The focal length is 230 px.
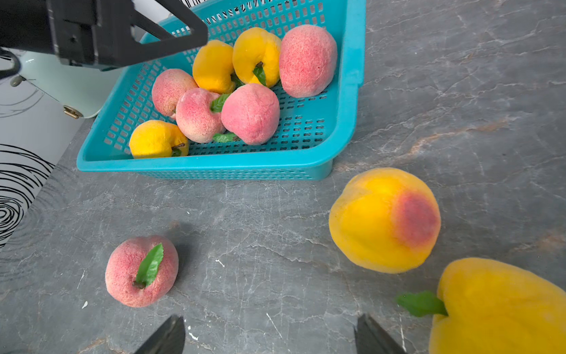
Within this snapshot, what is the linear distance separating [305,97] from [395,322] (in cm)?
24.1

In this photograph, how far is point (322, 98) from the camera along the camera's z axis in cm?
30.8

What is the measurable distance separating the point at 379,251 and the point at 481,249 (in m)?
0.100

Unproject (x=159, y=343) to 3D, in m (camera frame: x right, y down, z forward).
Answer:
(-0.039, 0.049, 0.070)

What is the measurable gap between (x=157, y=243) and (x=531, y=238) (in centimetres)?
34.3

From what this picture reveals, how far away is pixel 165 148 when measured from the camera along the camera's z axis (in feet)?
1.007

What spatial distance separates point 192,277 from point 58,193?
1.470 feet

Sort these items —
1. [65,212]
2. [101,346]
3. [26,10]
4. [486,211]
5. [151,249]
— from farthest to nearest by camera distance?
[65,212]
[101,346]
[151,249]
[486,211]
[26,10]

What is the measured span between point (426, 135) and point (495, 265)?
0.451 ft

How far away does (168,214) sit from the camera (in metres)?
0.332

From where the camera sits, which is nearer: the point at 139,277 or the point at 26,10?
the point at 26,10

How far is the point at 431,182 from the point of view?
0.738ft

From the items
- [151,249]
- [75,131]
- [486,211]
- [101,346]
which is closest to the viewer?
[486,211]

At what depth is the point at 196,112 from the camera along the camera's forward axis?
29.3cm

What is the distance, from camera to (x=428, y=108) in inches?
10.03

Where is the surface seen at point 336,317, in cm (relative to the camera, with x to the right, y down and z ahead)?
(4.7, 11.6, 20.7)

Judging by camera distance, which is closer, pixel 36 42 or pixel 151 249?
pixel 36 42

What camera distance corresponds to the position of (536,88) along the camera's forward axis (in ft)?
0.742

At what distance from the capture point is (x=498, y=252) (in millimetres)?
188

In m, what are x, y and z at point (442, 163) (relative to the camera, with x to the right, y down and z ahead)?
(0.153, -0.012, 0.228)

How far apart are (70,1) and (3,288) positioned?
584 millimetres

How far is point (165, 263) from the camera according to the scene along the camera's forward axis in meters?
0.246

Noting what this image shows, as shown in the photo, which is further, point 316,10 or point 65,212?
point 65,212
